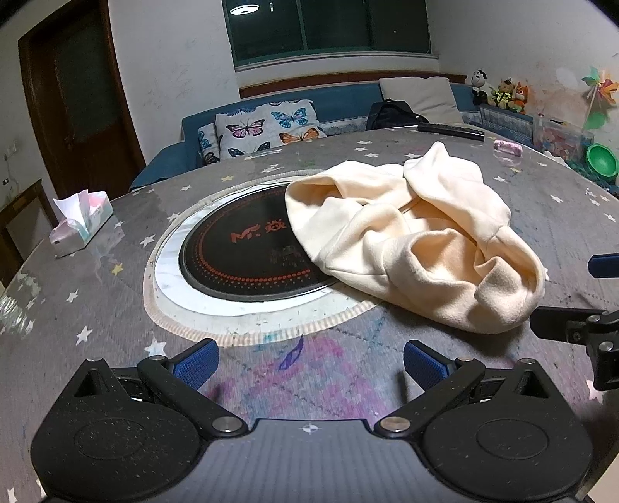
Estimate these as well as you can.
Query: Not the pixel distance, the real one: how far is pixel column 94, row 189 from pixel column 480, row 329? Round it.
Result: The estimated distance from pixel column 480, row 329 to pixel column 94, row 189 is 8 ft.
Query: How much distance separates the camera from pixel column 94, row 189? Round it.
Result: Looking through the camera, pixel column 94, row 189 is about 6 ft away.
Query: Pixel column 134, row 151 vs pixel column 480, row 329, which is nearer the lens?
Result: Depth-wise, of pixel column 134, row 151 and pixel column 480, row 329, the nearer is pixel column 480, row 329.
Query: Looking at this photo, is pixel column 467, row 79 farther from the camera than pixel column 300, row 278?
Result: yes
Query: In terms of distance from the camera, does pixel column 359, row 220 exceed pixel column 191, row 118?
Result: no
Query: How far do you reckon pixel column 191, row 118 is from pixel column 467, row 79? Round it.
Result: As the crow flies, pixel column 191, row 118 to pixel column 467, row 79 is 8 ft.
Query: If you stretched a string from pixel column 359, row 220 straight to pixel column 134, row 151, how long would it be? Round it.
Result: The Euclidean distance from pixel column 359, row 220 to pixel column 134, row 151 measures 7 ft.
